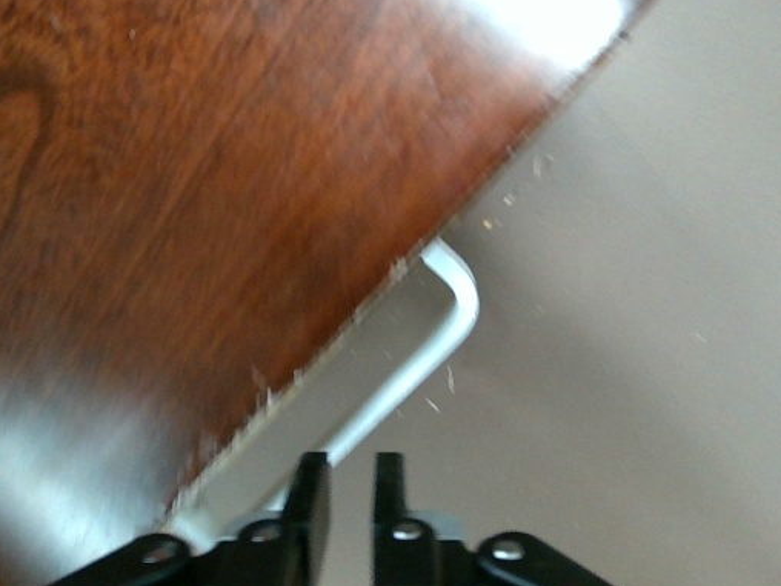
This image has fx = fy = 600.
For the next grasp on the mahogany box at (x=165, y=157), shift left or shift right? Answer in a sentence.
The side of the gripper that the mahogany box at (x=165, y=157) is on is the left.
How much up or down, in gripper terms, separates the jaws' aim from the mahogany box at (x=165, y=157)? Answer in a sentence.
The vertical component of the mahogany box at (x=165, y=157)'s offset from the gripper axis, in the wrist image, is 0.091 metres up.
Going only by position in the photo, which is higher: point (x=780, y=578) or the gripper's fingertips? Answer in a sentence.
The gripper's fingertips are higher in the photo.
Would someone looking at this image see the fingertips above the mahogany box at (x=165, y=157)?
No.
